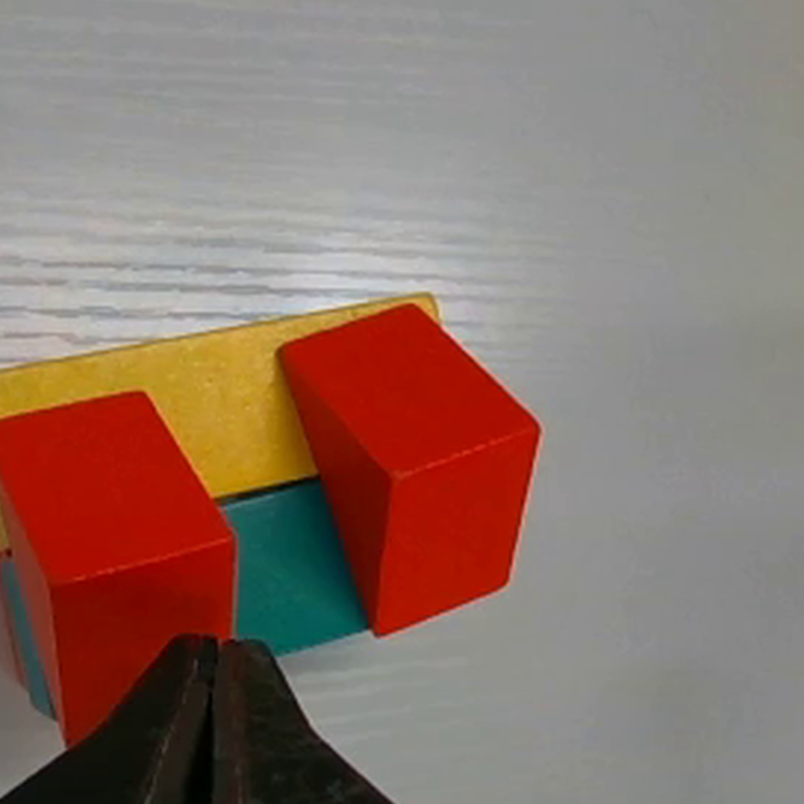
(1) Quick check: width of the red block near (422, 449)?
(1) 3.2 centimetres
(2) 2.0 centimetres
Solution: (1) 3.2 centimetres
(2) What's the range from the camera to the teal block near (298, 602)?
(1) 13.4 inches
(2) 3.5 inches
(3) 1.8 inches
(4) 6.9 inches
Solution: (4) 6.9 inches
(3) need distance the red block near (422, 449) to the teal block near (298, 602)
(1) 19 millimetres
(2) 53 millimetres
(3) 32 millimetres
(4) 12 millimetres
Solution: (3) 32 millimetres
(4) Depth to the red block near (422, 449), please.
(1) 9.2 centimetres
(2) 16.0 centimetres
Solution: (2) 16.0 centimetres
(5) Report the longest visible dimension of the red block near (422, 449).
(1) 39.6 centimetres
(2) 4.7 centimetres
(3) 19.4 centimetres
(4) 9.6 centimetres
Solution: (2) 4.7 centimetres
